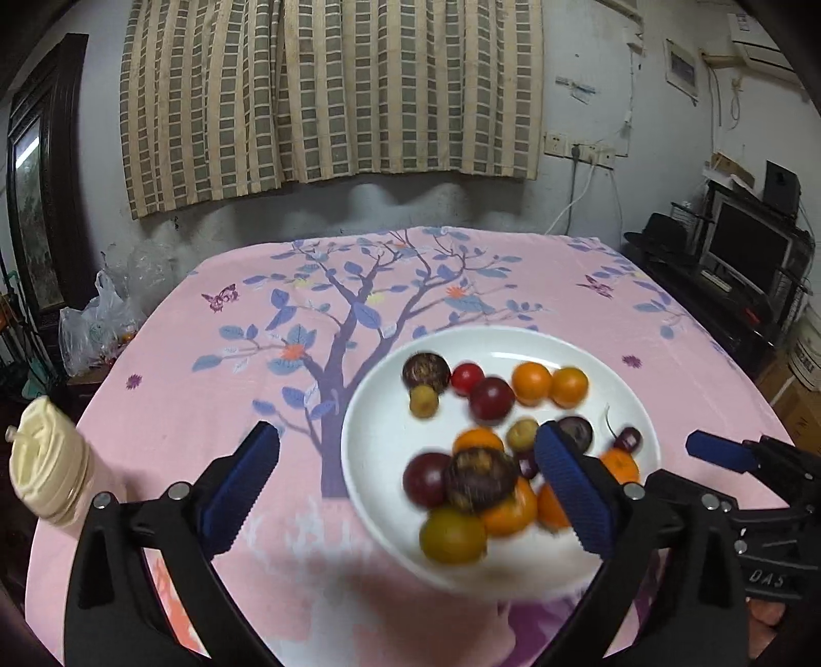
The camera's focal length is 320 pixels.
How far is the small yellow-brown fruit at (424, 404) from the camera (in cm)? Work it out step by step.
Physical size ≈ 2.9 cm
Opposite edges: (424, 385), (424, 419)
Apparent size = 419 - 385 = 34 px
Distance from the camera = focal length · physical size / apparent size = 320 · 2.9 / 34 = 27.3 cm
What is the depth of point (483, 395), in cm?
23.9
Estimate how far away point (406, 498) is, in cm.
20.1
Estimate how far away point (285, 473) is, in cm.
21.9
